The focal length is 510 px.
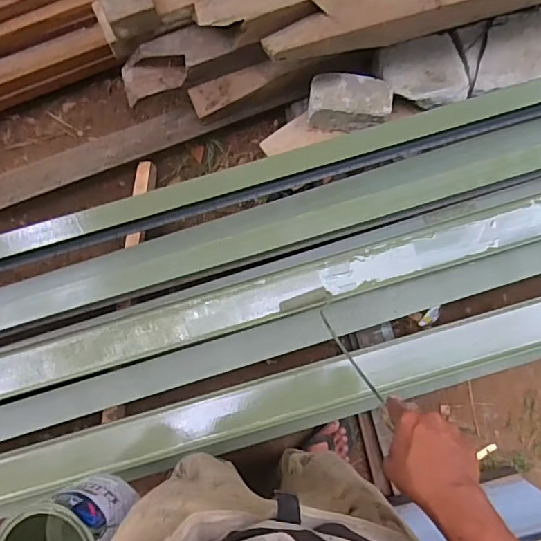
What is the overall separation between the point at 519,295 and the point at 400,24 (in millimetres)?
701

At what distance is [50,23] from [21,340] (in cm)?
83.2

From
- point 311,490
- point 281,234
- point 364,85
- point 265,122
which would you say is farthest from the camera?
point 265,122

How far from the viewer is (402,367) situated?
1.061 metres

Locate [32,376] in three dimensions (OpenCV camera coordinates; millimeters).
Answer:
(-526, 234, 1129)

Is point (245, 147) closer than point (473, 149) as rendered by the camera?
No

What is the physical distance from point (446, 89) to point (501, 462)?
934 millimetres

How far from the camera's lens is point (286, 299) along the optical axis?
1.073 m

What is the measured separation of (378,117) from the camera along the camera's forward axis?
48.81 inches

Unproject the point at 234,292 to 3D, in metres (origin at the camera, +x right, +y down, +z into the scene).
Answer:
(-0.077, 0.049, 1.109)

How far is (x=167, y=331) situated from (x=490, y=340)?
0.676 m

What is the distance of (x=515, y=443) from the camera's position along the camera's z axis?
1262 mm

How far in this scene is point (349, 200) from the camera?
105.1 cm

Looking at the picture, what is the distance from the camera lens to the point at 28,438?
124.9 centimetres

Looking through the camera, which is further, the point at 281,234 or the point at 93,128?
the point at 93,128

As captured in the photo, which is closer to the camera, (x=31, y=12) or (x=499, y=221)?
(x=499, y=221)

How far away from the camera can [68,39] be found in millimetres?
1378

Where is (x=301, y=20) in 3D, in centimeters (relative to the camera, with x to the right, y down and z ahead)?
(6.4, -51.8, 106.0)

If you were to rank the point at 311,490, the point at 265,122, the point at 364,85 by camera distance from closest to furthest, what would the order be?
the point at 311,490 → the point at 364,85 → the point at 265,122

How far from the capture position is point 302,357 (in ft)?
4.047

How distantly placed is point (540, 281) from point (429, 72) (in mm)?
592

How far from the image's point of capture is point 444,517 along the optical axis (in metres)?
0.472

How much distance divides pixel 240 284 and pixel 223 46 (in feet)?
1.762
